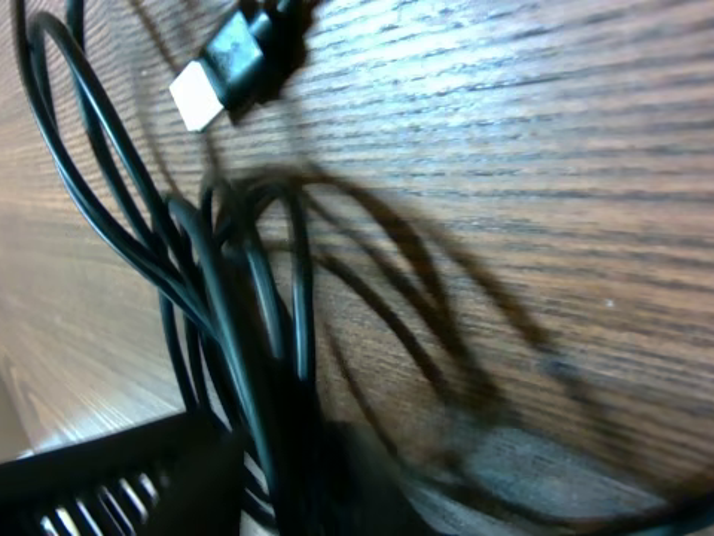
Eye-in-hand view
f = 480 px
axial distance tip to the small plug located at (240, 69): 3.4 centimeters
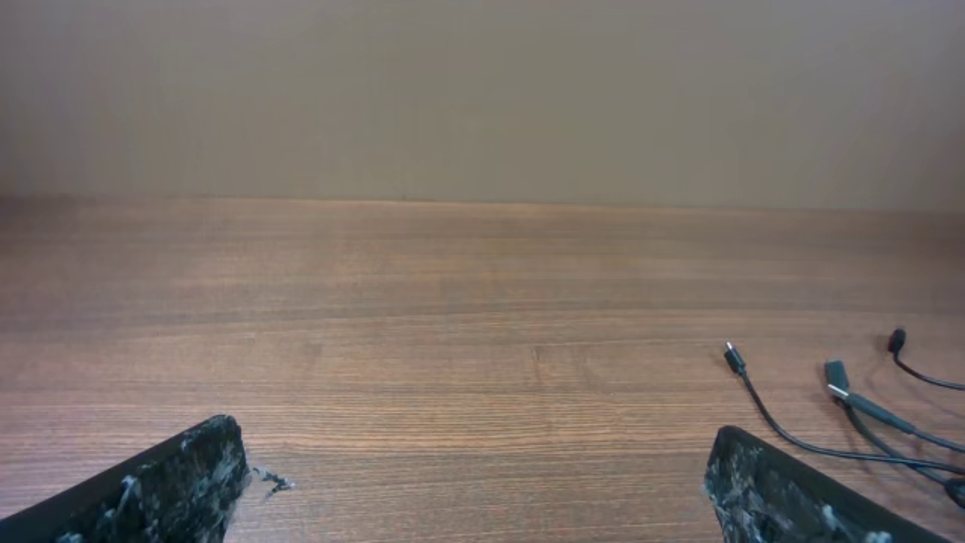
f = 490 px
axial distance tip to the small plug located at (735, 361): 23.3 centimeters
